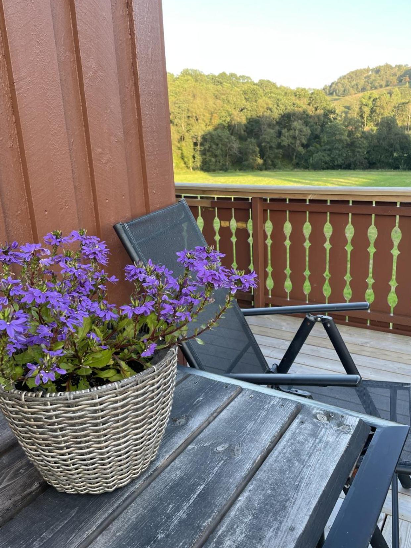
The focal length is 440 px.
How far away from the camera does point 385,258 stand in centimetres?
289

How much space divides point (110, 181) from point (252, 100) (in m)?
4.64

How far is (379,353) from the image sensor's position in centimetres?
273

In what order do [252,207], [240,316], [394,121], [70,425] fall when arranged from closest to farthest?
[70,425] < [240,316] < [252,207] < [394,121]

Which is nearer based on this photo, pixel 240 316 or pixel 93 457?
pixel 93 457

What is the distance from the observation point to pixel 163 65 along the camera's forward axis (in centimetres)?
175

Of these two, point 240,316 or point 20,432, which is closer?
point 20,432

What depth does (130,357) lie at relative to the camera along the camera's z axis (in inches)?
30.4

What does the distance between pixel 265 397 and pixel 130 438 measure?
1.36ft

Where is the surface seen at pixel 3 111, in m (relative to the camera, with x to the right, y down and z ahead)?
(-0.55, -0.44, 1.20)

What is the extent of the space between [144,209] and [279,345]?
1.54 meters

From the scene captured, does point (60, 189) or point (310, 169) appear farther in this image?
point (310, 169)

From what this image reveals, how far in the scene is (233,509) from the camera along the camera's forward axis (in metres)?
0.72

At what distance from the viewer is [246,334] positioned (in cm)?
186

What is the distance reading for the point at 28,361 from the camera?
0.71 metres

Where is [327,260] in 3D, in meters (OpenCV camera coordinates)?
(0.87, -0.09, 3.10)

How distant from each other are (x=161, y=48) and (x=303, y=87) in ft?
14.6

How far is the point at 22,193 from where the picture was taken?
128cm

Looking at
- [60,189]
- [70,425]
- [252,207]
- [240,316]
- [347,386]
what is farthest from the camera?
[252,207]

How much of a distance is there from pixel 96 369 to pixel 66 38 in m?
1.09

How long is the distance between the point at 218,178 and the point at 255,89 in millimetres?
1395

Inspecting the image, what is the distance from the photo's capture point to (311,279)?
3198 millimetres

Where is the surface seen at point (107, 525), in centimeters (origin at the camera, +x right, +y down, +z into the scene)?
(-15, 40, 70)
